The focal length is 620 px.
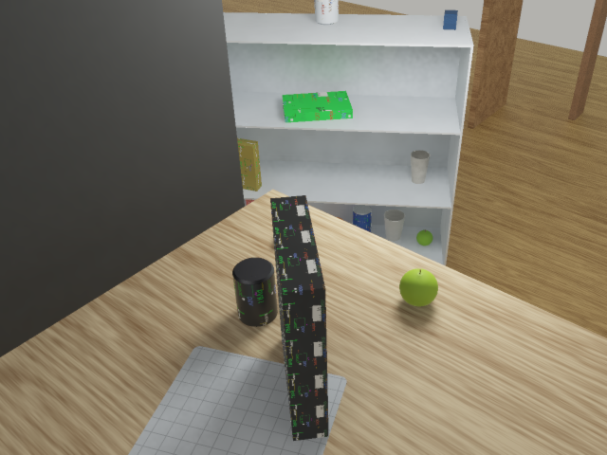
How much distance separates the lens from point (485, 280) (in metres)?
2.64

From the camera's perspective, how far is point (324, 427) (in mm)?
919

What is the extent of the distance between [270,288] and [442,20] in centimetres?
125.8

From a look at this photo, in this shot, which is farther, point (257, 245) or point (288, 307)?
point (257, 245)

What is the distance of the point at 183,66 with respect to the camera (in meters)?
1.33

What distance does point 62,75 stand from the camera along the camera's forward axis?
3.698ft

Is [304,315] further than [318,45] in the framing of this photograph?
No

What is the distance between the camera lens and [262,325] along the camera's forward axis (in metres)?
1.13

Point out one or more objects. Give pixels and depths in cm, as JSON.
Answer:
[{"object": "can", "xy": [255, 291], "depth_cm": 107.8}, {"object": "box", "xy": [302, 316], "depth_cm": 78.3}]

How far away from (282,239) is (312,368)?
18.0 cm

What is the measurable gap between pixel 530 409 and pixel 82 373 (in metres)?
0.74

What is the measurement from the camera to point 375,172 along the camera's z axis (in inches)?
90.41

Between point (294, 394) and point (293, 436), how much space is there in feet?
0.31

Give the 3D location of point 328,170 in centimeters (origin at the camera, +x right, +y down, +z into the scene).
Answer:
(9.5, -21.6, 232.5)

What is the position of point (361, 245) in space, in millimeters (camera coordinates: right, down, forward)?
(125, 40, 1318)

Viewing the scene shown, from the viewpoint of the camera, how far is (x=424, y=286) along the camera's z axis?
1.12m

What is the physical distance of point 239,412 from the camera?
0.98 metres
